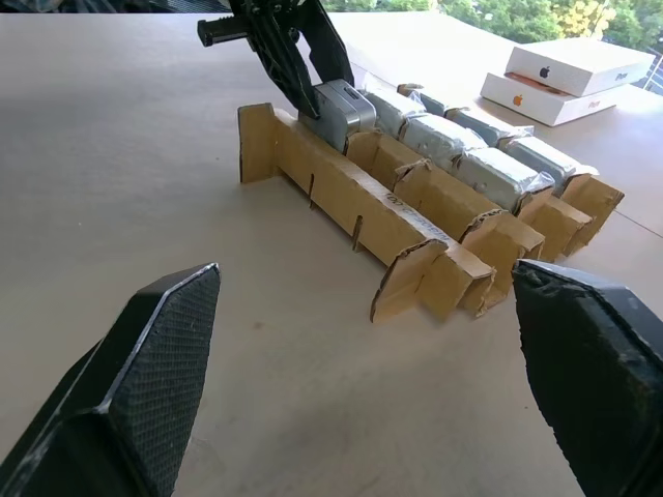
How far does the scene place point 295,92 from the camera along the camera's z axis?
0.779 ft

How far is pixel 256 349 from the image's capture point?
16.8 centimetres

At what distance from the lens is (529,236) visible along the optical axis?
0.192 meters

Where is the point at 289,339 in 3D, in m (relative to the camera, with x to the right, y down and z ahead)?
(-0.016, 0.039, 0.175)

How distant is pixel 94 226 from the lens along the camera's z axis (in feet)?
0.698

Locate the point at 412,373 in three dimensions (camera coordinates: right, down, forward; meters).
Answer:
(0.036, 0.052, 0.169)

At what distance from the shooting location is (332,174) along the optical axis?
8.63 inches

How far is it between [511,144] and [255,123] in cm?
15.2

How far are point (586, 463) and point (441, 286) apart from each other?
112 mm

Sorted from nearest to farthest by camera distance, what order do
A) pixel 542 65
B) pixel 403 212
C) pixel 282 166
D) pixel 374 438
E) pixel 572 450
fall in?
pixel 572 450, pixel 374 438, pixel 403 212, pixel 282 166, pixel 542 65

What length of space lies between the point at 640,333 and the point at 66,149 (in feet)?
1.012

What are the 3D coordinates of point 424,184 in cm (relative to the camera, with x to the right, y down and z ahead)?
(5.2, -3.3, 21.8)

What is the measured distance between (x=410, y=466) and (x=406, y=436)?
10mm

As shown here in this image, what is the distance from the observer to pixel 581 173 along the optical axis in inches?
8.86

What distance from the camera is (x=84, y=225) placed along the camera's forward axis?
8.37 inches

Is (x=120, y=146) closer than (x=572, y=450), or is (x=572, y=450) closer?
(x=572, y=450)

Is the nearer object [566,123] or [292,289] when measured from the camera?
[292,289]

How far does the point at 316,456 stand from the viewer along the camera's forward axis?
13.9cm

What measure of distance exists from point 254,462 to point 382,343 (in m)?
0.072

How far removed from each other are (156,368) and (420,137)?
20.2cm

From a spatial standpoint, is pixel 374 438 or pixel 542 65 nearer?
pixel 374 438

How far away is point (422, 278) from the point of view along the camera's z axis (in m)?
0.187

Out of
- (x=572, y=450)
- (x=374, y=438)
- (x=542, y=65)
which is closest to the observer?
(x=572, y=450)
